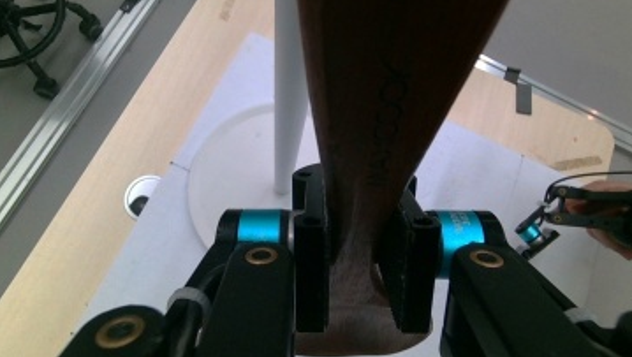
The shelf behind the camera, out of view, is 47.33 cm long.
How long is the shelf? The shelf is 47.33 cm long.
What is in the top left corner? It is part of the wheeled base of an office chair.
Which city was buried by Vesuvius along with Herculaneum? Pompeii
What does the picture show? A black gripper with blue parts holds a dark brown wooden object over a light wood table, near a white pole on a round base.
whats closer to the camera the office chair at (11, 20) or the pole at (287, 80) the pole
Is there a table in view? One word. Yes
